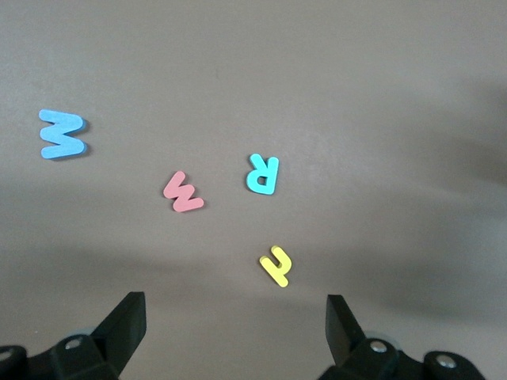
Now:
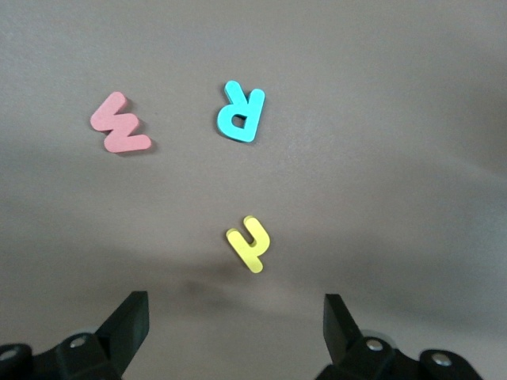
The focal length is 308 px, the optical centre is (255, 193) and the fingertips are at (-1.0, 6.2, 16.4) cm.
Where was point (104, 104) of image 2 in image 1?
[172, 180]
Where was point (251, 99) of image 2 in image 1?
[269, 164]
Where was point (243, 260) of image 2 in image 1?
[273, 278]
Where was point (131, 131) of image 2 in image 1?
[190, 196]
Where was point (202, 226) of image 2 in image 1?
[242, 256]
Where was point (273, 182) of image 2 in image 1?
[290, 220]
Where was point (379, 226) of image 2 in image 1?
[373, 243]
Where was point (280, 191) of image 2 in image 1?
[296, 226]
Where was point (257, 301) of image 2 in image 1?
[286, 307]
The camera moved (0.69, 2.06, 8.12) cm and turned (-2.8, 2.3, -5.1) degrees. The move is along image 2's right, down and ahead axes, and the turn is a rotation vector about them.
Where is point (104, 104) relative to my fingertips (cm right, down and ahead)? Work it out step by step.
Match in image 1: (172, 180)
Lens distortion: small
With the camera's turn undone = (172, 180) rotated by (2.8, -2.3, 5.1) degrees = (160, 157)
Parallax in x = 160 - 104 = 56 px
Pixels from centre = 160 - 255 = -95 px
Depth = (focal length * move right - pixels from centre * move ahead) / parallax = (308 * 0.69 - (-95) * 8.12) / 56 = (212.52 - (-771.4)) / 56 = 983.92 / 56 = 17.6 cm
Right of the camera = (x - centre x) * depth / focal length = (104 - 255) * 17.6 / 308 = -8.6 cm
Down from the camera = (y - centre y) * depth / focal length = (104 - 193) * 17.6 / 308 = -5.1 cm
Offset = (right, down, depth) - fingertips = (-8.6, -5.1, 17.6) - (-1.0, 6.2, 16.4) = (-7.6, -11.3, 1.2) cm
If I closed now, would that point be between the fingertips? no
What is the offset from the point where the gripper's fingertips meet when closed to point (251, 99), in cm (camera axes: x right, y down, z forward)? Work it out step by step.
Match in image 1: (269, 164)
Lens distortion: small
With the camera's turn undone = (269, 164) rotated by (2.8, -2.3, 5.1) degrees = (260, 150)
Parallax in y = 150 - 99 = 51 px
Pixels from centre = 150 - 193 = -43 px
Depth = (focal length * move down - pixels from centre * move ahead) / parallax = (308 * 2.06 - (-43) * 8.12) / 51 = (634.48 - (-349.16)) / 51 = 983.64 / 51 = 19.3 cm
Right of the camera = (x - centre x) * depth / focal length = (251 - 255) * 19.3 / 308 = -0.3 cm
Down from the camera = (y - centre y) * depth / focal length = (99 - 193) * 19.3 / 308 = -5.9 cm
Offset = (right, down, depth) - fingertips = (-0.3, -5.9, 19.3) - (-1.0, 6.2, 16.4) = (0.7, -12.1, 2.9) cm
If I closed now, would that point be between the fingertips? no
